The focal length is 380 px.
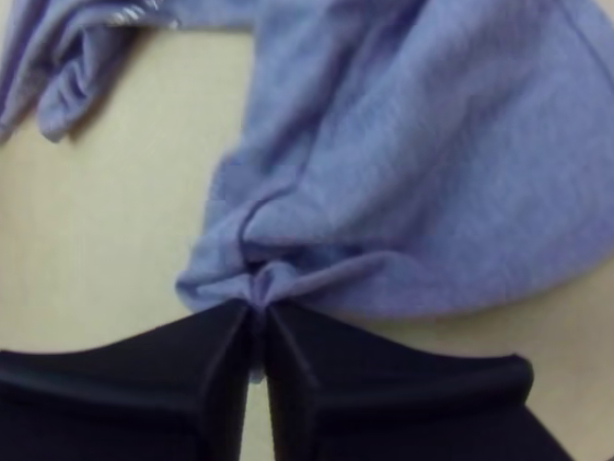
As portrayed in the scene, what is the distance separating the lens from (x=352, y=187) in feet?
0.369

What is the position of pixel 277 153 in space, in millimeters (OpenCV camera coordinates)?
(-10, -27, 132)

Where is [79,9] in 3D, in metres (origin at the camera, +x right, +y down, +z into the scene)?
(-0.128, -0.127, 0.159)

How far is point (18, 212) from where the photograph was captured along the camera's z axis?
223mm

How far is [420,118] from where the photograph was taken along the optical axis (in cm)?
10.8

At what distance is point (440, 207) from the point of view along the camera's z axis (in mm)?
119

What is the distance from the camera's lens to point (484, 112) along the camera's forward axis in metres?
0.112

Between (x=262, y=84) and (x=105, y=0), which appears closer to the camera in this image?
(x=262, y=84)

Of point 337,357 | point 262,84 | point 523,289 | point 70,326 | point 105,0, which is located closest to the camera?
point 337,357

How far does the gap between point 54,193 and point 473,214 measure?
0.237 meters

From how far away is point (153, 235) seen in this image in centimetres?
17.3

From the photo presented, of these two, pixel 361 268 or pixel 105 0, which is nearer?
pixel 361 268

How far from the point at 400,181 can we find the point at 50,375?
0.336ft

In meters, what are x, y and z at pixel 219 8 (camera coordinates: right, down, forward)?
(-0.039, -0.104, 0.151)

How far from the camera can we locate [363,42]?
0.400 ft

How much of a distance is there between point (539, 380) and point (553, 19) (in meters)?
0.133

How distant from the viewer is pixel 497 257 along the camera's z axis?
0.113 m

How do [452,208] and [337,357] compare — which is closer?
[337,357]

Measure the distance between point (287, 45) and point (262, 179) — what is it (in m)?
0.052

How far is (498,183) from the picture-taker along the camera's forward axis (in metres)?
0.113

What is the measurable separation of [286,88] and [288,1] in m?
0.037

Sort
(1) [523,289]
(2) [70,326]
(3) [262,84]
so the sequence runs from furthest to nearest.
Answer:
(2) [70,326]
(3) [262,84]
(1) [523,289]

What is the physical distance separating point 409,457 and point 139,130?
7.49 inches
